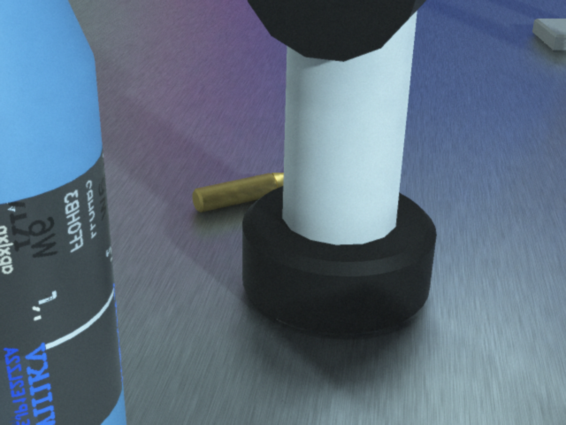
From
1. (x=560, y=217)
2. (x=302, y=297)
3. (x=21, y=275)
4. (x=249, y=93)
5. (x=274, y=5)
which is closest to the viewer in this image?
(x=21, y=275)

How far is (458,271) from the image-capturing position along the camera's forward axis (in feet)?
1.238

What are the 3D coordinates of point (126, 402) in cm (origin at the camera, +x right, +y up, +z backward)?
(-5.7, -6.8, -29.3)

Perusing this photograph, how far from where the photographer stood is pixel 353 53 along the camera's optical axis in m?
0.278

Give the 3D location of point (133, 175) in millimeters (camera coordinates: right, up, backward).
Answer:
(-85, 21, -460)

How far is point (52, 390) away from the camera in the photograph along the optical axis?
0.207 m

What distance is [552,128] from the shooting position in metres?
0.539

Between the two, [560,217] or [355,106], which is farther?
[560,217]

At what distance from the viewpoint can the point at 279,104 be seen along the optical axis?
569mm

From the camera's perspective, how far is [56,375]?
20.5 centimetres

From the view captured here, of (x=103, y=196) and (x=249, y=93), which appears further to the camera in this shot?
(x=249, y=93)

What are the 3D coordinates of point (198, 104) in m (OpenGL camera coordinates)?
(-0.059, 0.075, -0.566)

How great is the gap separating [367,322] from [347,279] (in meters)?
0.023

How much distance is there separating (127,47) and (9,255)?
1.717ft

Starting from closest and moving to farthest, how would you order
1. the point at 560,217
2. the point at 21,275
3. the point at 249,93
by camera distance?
the point at 21,275
the point at 560,217
the point at 249,93

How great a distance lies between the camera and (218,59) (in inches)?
25.87

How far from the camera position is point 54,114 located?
0.179 meters

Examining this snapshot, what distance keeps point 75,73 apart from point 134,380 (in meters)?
0.153

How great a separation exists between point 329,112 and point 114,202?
17.0 centimetres

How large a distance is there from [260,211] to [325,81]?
7.5cm

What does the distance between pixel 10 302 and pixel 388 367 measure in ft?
0.546

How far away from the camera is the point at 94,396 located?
219 mm
